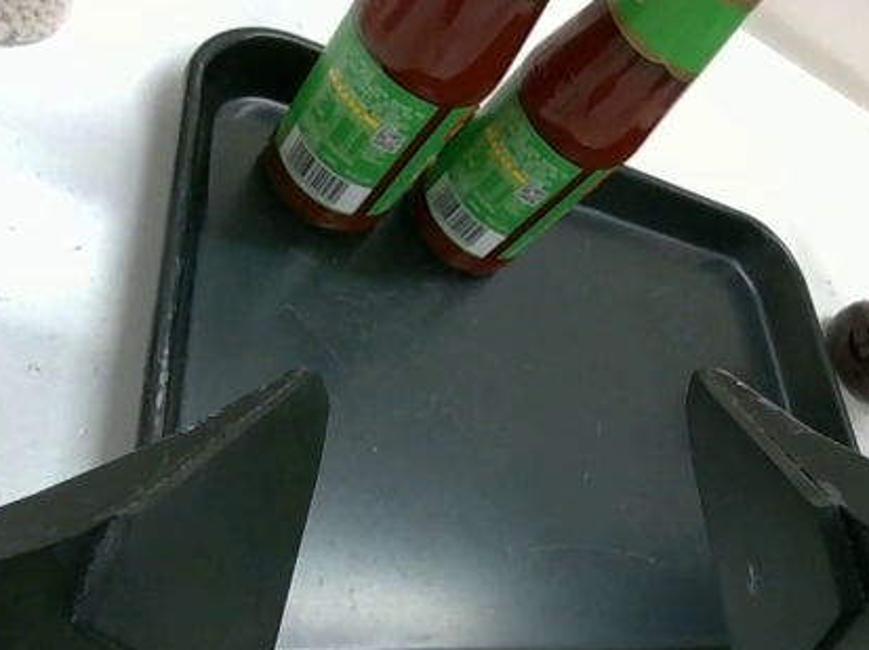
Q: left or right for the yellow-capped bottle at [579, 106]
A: right
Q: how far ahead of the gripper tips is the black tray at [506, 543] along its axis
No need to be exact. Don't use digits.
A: four centimetres
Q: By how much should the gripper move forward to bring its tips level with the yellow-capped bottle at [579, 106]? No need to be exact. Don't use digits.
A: fourteen centimetres
